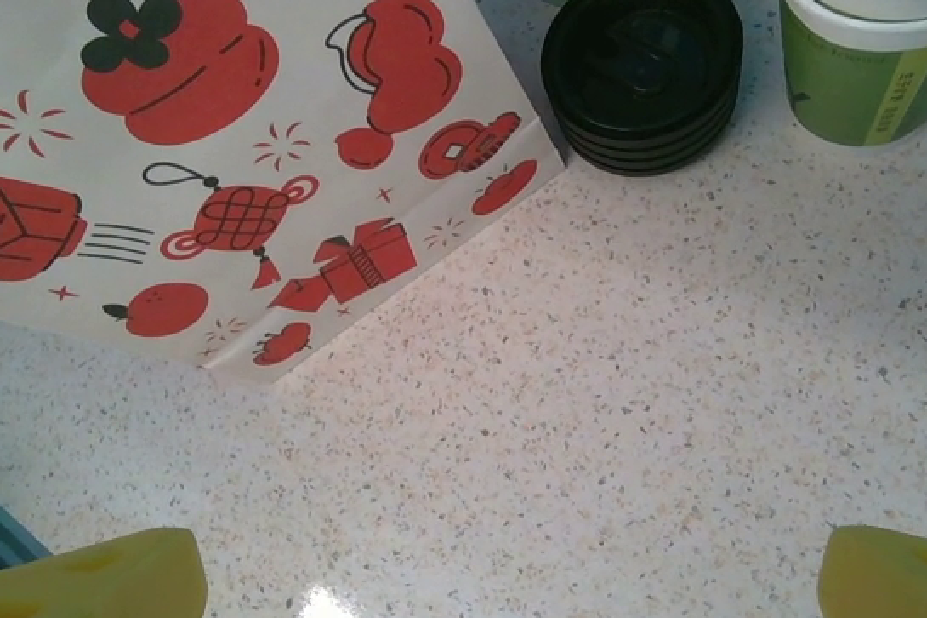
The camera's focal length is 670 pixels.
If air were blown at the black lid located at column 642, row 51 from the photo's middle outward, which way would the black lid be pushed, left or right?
right
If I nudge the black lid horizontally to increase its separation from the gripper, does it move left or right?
right
